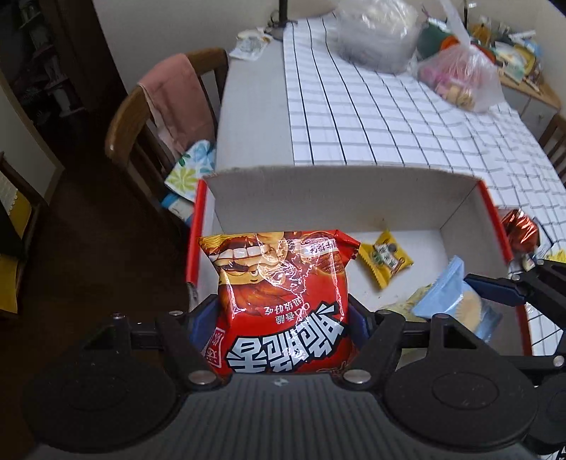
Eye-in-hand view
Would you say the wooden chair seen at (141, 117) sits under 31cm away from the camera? no
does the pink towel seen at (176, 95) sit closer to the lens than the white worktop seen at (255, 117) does no
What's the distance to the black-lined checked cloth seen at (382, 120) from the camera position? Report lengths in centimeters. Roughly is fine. Estimated at 41cm.
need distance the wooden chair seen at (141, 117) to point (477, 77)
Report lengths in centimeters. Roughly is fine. roughly 74cm
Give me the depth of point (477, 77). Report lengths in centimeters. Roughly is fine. Close to 38cm.
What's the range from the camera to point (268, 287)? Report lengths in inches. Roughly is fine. Roughly 5in from the viewpoint.
